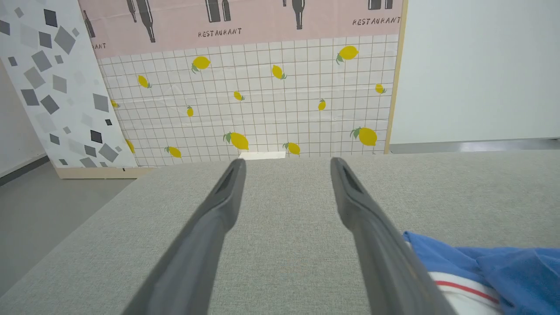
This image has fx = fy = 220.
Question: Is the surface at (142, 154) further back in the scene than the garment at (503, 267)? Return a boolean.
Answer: true

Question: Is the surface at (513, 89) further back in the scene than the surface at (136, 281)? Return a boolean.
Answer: true

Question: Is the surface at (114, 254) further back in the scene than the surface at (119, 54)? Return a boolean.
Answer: false

